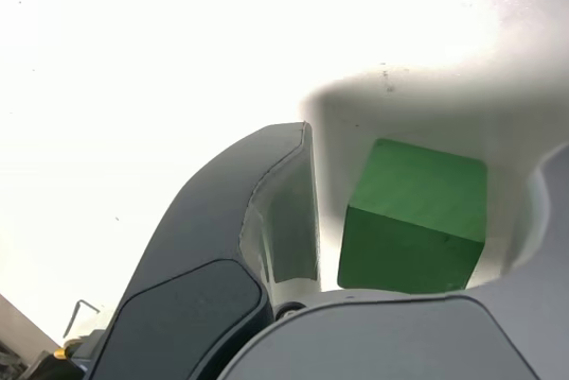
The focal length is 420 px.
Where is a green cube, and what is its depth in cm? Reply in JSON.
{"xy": [413, 238], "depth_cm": 12.1}
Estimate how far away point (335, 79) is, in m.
0.144
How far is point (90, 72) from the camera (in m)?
0.184
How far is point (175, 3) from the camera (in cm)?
14.8
